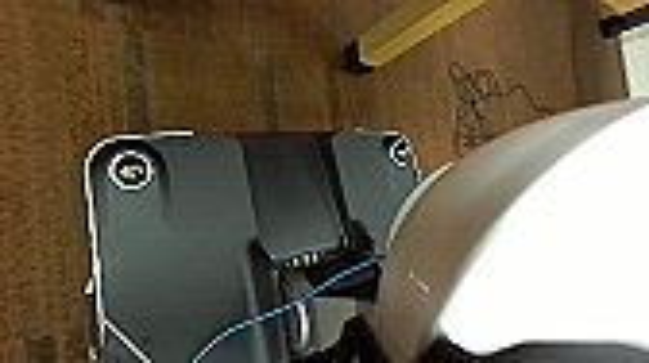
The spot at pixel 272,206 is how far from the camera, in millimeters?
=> Roughly 631 mm.
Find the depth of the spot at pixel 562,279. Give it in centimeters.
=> Roughly 10.6 cm.
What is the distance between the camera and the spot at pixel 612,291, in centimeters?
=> Roughly 10.9 cm.
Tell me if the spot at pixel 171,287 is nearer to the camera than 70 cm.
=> Yes.
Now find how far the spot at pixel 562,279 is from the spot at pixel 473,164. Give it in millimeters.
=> Roughly 45 mm.
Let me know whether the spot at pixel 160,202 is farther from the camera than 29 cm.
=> Yes.
